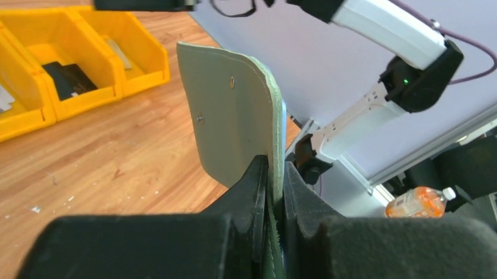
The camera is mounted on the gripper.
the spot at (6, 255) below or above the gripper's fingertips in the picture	below
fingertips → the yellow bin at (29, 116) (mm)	449
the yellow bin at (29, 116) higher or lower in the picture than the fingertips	higher
